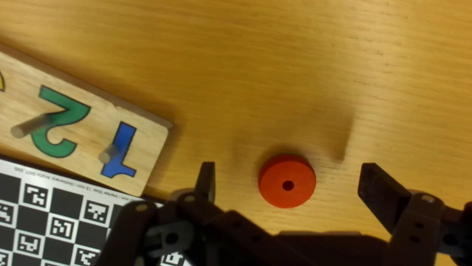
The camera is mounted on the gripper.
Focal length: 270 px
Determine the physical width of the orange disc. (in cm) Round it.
4 cm.
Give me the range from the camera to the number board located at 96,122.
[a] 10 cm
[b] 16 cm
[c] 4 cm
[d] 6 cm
[b] 16 cm
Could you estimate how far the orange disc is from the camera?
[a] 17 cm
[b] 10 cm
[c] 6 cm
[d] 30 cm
[a] 17 cm
